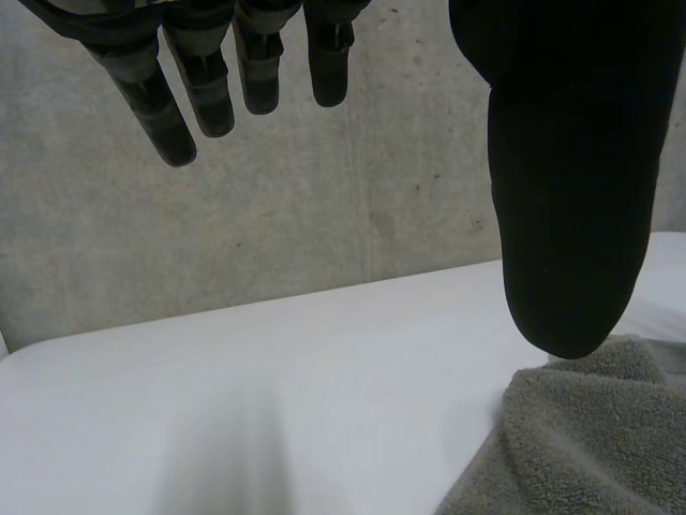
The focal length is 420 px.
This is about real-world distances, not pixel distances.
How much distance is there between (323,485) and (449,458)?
9.8 cm

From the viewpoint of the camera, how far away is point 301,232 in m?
0.691

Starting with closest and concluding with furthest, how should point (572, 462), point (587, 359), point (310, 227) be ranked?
1. point (572, 462)
2. point (587, 359)
3. point (310, 227)

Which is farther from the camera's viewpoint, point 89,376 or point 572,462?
point 89,376

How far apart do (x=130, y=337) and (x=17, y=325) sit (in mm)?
179

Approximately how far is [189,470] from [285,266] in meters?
0.394

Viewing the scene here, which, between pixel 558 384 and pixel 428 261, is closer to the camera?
pixel 558 384

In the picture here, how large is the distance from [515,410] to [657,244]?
25.66 inches

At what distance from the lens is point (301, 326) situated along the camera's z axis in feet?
1.935

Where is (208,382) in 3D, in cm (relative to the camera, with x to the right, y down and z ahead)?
(-15.2, 13.6, 46.9)

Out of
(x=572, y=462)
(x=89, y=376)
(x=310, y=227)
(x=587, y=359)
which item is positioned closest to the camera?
(x=572, y=462)

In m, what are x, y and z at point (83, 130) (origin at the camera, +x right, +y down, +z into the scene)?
(-0.365, -0.183, 0.583)

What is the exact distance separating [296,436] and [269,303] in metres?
0.347

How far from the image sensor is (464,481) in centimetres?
28.7

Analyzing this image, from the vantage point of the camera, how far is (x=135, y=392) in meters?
0.466

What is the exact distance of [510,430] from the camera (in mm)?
303

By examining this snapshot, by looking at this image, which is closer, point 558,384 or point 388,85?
point 558,384

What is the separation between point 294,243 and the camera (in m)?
0.693

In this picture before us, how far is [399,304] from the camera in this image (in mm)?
629

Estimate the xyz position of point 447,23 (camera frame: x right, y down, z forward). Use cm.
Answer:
(16.3, -37.6, 65.9)

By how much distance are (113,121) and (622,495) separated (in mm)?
680

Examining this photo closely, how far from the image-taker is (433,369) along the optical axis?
1.453 feet

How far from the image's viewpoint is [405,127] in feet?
2.253
